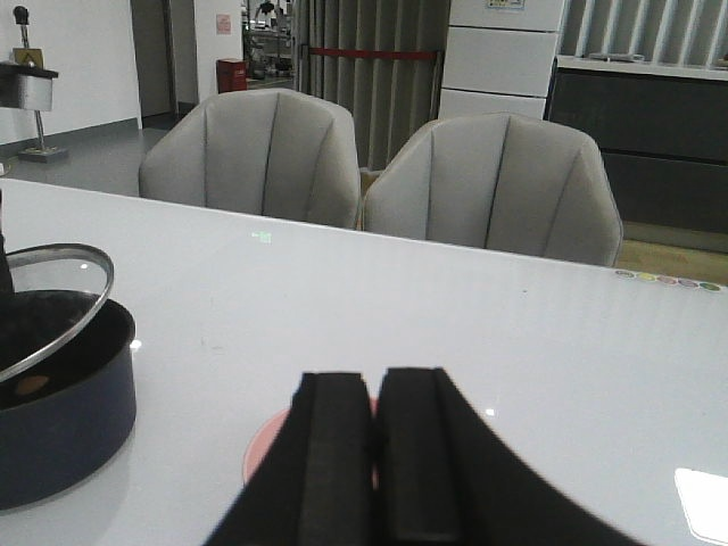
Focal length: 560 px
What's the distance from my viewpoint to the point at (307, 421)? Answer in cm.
It's 9.6 centimetres away.
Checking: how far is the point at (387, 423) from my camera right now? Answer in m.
I'd say 0.099 metres.
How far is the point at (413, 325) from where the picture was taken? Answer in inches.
Somewhere near 25.5 inches.
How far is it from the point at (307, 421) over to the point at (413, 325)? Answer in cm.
I'd say 55.6 centimetres.
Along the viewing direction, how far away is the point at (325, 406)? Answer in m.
Estimated at 0.101 metres.
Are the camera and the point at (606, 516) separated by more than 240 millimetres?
yes
